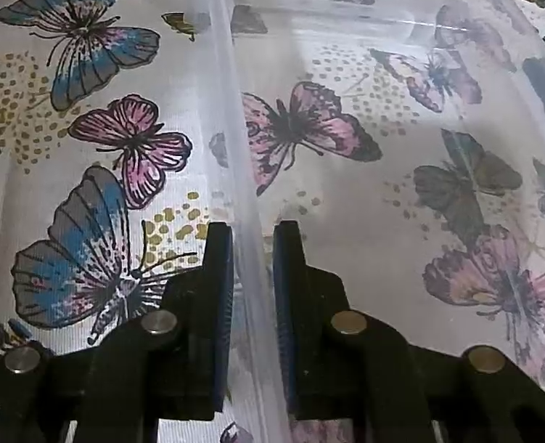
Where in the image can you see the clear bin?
(400, 33)

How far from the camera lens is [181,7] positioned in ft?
0.745

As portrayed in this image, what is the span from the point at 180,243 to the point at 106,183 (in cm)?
4.0

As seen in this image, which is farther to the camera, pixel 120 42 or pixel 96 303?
pixel 120 42

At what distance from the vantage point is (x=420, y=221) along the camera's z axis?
20.0cm

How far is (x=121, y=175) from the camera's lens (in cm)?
17.6

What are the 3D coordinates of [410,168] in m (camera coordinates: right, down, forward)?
(0.068, -0.024, 0.211)

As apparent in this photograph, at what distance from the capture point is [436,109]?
23.5cm

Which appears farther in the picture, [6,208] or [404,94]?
[404,94]

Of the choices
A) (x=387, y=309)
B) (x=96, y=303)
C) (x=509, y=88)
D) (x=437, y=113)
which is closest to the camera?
(x=96, y=303)

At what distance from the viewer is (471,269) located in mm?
194

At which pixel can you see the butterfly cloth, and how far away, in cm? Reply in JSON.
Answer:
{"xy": [80, 105], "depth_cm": 18.5}

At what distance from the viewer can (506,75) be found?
19.8 cm

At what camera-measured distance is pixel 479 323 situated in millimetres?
182

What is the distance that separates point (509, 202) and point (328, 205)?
0.103 m

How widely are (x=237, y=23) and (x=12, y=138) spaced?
0.448 ft

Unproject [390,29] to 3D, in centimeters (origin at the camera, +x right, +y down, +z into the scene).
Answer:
(7.5, -11.6, 25.2)

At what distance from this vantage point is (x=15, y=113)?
0.177 m

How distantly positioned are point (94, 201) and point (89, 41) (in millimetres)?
93
